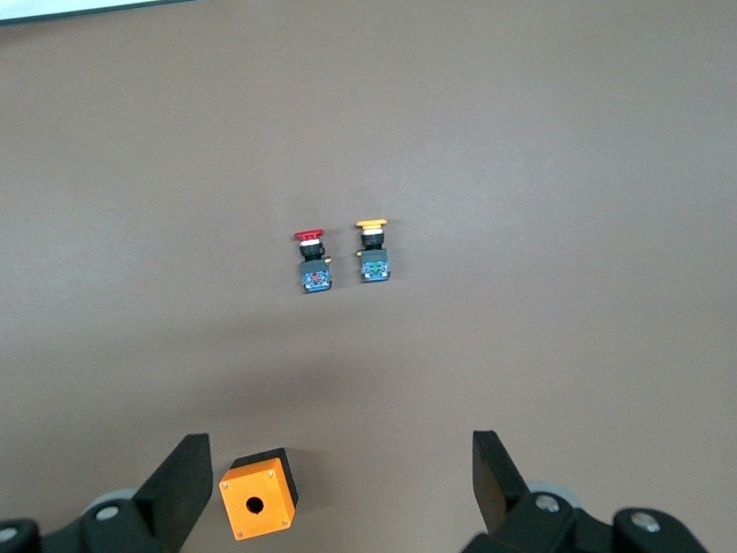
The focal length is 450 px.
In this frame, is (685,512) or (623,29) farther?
(685,512)

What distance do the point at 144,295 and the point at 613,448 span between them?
0.67 meters

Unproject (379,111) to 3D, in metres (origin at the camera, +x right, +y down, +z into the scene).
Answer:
(0.011, -0.215, 0.572)

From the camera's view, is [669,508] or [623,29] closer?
[623,29]

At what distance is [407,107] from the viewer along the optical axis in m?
0.57

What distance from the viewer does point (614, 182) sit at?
57.5cm

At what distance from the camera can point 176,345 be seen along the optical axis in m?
0.60

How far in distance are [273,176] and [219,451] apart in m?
0.38

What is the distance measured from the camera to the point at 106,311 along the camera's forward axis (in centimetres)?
59.5

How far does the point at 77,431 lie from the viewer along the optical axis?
60.6cm

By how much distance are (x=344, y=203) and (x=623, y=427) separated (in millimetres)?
481

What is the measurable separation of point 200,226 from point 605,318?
548 mm

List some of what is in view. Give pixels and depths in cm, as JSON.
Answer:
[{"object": "red-capped button", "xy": [311, 260], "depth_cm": 55.7}]

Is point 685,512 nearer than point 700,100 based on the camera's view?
No

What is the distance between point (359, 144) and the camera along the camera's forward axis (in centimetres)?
57.6

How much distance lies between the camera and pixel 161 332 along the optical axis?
59.6 cm

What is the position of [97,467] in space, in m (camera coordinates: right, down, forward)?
(-0.379, 0.261, 0.610)

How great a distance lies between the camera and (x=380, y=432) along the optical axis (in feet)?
1.98
